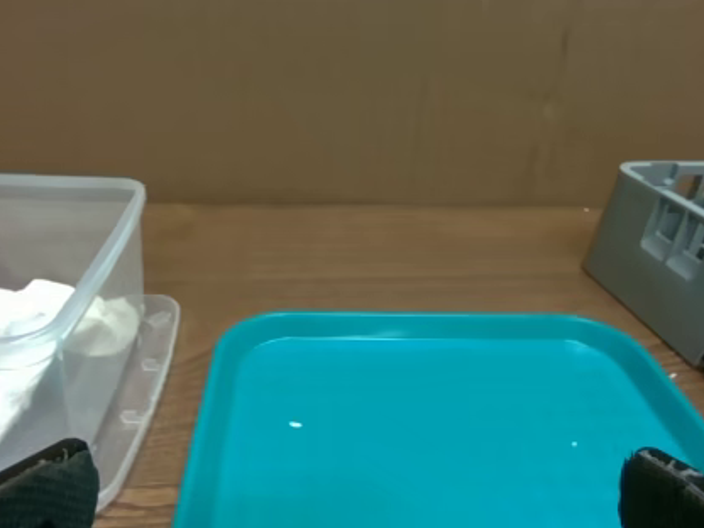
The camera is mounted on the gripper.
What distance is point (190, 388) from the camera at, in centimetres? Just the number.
35.2
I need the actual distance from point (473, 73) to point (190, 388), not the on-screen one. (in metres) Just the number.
0.421
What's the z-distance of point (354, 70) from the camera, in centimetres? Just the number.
55.7
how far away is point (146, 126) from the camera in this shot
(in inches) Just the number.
22.1
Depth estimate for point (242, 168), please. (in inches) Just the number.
23.5
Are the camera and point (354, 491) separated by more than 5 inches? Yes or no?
yes
